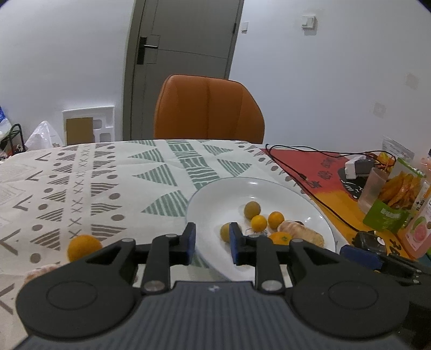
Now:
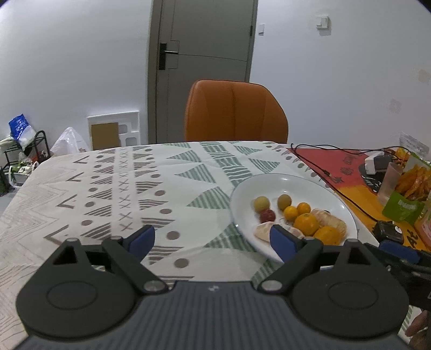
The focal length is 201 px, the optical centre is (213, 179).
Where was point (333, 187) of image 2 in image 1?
[309, 193]
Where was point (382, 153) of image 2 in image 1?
[364, 157]
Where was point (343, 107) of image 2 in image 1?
[323, 109]
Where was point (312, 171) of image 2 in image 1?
[286, 175]
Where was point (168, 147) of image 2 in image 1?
[131, 145]
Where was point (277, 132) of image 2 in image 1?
[252, 132]
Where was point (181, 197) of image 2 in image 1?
[136, 201]
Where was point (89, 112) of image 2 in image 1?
[64, 107]
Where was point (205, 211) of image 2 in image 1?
[161, 219]
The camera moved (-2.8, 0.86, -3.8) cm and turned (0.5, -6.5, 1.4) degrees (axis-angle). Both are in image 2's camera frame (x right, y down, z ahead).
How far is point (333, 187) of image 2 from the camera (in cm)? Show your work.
Same point in image 1: (309, 193)
Lens distortion: too large to triangulate
Estimated depth ≈ 42.5 cm
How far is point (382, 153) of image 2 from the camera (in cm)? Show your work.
Same point in image 1: (364, 157)
Lens distortion: too large to triangulate
Estimated depth ≈ 49.9 cm
